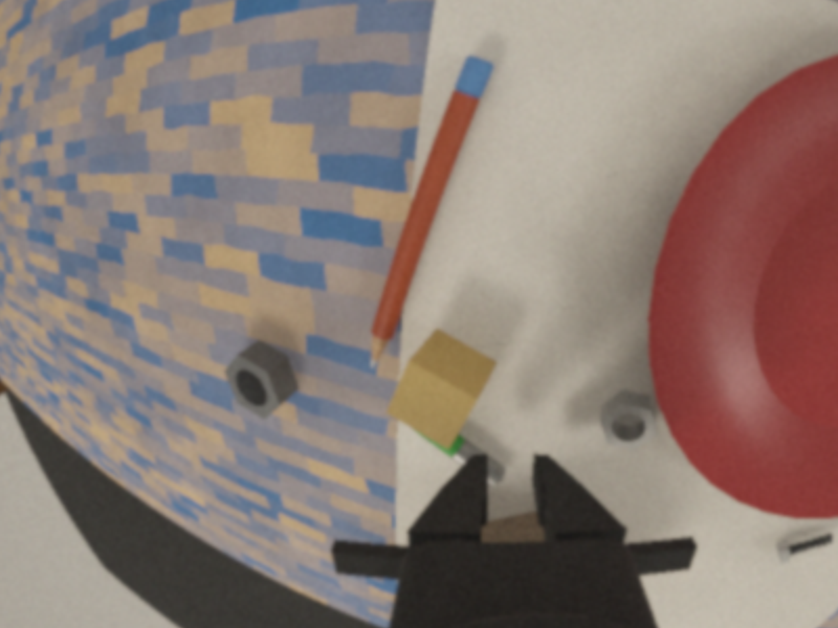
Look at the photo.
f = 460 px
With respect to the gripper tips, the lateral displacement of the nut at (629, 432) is 4.6 cm to the right.
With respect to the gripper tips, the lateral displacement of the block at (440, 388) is 2.4 cm to the left.
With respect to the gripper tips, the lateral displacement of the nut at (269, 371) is 10.9 cm to the left.
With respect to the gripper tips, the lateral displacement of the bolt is 14.1 cm to the right.
